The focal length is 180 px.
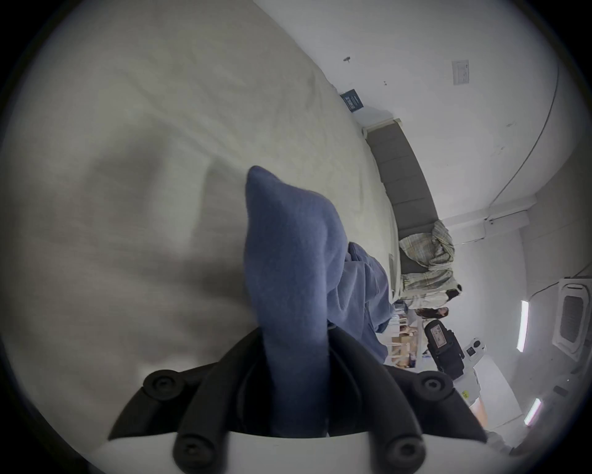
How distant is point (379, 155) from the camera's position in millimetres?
1015

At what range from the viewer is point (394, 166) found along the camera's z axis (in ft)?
3.106

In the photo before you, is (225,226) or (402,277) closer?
(225,226)

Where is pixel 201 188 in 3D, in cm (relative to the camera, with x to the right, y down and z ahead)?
(-5.8, -3.0, 9.5)

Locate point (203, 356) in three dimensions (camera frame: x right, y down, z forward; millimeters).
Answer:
(-53, 68, 77)

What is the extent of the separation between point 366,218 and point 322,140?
0.808 feet

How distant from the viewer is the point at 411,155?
892 millimetres

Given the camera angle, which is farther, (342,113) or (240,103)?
(342,113)

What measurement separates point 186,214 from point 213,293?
4.8cm

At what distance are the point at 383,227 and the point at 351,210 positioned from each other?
1.346ft

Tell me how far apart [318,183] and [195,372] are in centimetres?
24.1

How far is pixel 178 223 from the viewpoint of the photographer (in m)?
0.081

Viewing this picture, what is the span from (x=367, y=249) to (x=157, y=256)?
0.414 metres

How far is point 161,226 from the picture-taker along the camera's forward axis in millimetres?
73

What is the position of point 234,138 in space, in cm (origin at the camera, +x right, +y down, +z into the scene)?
(-4.9, -7.9, 12.0)

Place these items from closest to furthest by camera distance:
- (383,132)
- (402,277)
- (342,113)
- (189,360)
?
(189,360) < (342,113) < (402,277) < (383,132)

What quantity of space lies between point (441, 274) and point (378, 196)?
532mm

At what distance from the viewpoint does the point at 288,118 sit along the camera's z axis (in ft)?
0.655

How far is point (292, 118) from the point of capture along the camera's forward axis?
20.7 centimetres

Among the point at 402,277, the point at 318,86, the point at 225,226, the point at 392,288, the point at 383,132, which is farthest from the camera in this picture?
the point at 383,132

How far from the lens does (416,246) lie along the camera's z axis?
77.9 cm

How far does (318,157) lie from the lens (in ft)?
0.847

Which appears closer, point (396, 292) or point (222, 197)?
point (222, 197)
